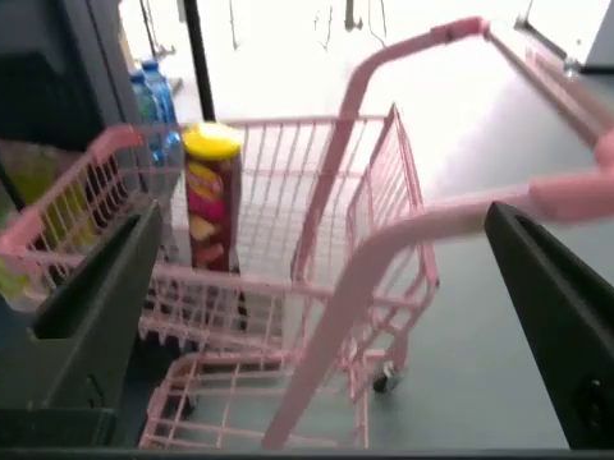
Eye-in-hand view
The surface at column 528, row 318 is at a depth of 10 cm.
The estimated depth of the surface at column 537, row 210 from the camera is 21 cm.
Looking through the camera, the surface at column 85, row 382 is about 8 cm away.
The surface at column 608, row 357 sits 7 cm from the camera.
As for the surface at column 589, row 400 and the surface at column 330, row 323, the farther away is the surface at column 330, row 323.
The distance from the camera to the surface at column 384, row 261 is 26 cm.
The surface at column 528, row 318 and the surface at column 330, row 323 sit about 21 cm from each other.
